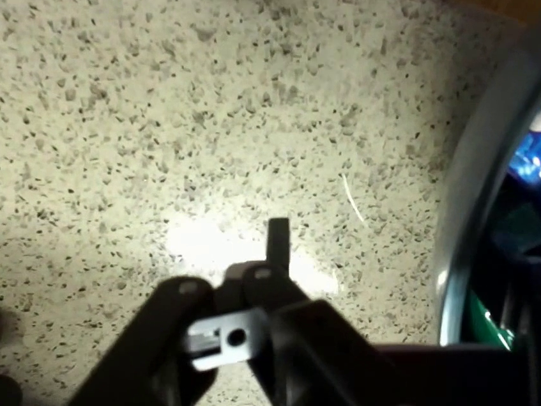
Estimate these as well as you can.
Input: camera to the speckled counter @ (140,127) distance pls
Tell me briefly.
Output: 234 mm.
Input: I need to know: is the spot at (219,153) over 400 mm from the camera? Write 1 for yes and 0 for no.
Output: 0
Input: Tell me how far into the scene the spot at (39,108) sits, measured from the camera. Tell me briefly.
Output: 230 mm from the camera.
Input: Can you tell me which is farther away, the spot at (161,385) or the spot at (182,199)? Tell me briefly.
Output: The spot at (182,199) sits farther back.
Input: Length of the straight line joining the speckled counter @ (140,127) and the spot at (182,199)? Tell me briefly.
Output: It's about 42 mm.
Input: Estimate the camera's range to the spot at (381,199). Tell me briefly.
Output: The depth is 251 mm.
